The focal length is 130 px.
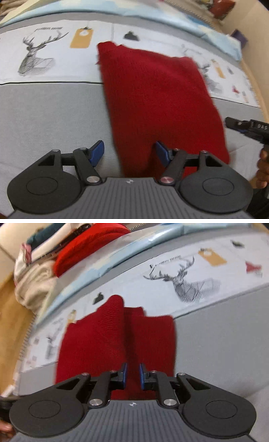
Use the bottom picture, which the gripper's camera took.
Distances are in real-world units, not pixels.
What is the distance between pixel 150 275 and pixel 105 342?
0.963 ft

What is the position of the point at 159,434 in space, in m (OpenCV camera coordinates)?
(0.010, 0.038, 0.037)

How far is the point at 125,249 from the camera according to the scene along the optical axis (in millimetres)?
572

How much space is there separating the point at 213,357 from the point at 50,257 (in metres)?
1.11

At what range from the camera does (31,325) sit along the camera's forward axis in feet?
3.27

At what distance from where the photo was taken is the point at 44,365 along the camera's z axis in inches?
19.63

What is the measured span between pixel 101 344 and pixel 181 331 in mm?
160

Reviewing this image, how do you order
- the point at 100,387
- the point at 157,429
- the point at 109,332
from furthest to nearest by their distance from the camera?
the point at 109,332 → the point at 100,387 → the point at 157,429

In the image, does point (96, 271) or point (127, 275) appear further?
point (96, 271)

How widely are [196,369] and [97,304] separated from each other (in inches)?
16.39

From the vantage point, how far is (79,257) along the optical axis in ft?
2.07

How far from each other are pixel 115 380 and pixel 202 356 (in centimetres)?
17.7

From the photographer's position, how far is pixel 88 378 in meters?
0.08

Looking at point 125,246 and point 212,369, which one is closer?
point 212,369

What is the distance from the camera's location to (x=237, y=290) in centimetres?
20.9

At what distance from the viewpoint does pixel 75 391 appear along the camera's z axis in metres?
0.06

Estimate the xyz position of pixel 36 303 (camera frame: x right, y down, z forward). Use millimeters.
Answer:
(-901, -307, 889)

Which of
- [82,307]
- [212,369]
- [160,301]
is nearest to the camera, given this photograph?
[212,369]

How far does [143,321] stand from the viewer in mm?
274

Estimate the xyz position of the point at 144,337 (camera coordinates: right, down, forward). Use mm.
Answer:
(21, 1, 254)

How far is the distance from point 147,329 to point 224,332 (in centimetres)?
16.0

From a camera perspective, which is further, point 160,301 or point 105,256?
point 105,256

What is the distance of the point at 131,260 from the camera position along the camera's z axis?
0.52m
